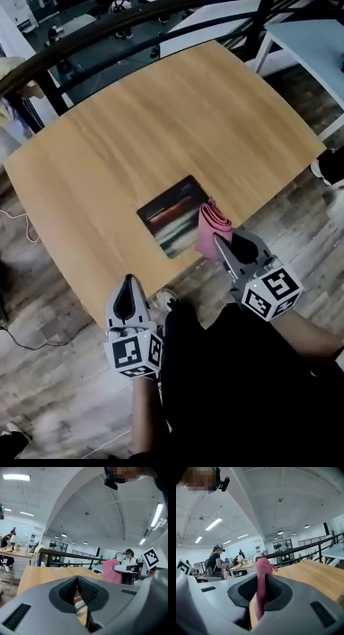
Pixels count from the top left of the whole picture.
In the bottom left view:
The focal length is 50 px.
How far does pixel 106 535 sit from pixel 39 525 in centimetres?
637.8

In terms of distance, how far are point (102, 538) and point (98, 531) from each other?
1.01 meters

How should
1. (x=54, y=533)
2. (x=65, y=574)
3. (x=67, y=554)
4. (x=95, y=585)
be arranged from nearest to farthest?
(x=95, y=585) → (x=65, y=574) → (x=67, y=554) → (x=54, y=533)

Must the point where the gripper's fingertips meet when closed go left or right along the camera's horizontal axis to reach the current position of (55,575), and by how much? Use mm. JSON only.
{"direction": "left", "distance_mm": 327}

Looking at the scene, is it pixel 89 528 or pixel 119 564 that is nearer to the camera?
pixel 119 564

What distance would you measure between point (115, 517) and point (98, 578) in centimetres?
321.8

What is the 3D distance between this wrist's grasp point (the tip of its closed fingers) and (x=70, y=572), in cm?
71.8

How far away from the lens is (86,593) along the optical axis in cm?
7.3

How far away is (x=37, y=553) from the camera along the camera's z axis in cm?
58.8

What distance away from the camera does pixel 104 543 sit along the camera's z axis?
4.99m

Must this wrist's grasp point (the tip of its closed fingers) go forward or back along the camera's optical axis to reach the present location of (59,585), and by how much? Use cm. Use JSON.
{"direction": "back", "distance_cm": 4.9}

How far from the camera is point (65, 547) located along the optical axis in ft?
22.33

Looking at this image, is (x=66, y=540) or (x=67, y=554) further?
(x=66, y=540)

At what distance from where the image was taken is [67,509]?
7.629ft

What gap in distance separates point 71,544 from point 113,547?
5482 millimetres

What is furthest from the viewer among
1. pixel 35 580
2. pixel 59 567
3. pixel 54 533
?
pixel 54 533

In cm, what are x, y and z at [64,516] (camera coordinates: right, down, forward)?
(-132.3, -249.5, 293.9)

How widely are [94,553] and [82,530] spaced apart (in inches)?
128.70

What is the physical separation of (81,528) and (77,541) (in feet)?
8.88

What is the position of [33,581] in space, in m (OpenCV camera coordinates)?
(-0.437, 0.279, 0.257)

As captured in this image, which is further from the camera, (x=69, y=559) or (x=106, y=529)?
(x=69, y=559)

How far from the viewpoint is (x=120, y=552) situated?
4.28 m

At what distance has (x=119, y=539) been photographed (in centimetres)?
411.4

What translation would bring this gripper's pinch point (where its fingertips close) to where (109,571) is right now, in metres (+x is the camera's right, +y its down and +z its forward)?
(0.131, 0.043, 0.105)

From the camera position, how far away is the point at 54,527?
15.049ft

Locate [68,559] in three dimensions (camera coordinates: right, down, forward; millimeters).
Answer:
(-2384, 1283, 7119)

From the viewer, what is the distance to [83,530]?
4691mm
